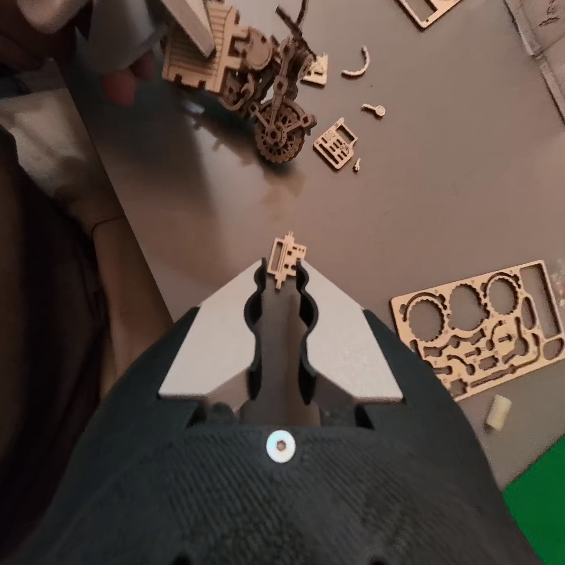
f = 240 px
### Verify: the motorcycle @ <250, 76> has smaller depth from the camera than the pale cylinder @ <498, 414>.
yes

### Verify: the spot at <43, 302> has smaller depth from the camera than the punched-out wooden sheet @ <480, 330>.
yes

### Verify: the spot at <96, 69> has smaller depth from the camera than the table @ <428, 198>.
yes

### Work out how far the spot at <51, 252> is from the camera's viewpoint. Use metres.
around 0.159 m

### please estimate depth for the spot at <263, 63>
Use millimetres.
around 140 mm

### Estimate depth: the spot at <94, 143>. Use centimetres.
around 15.4 cm

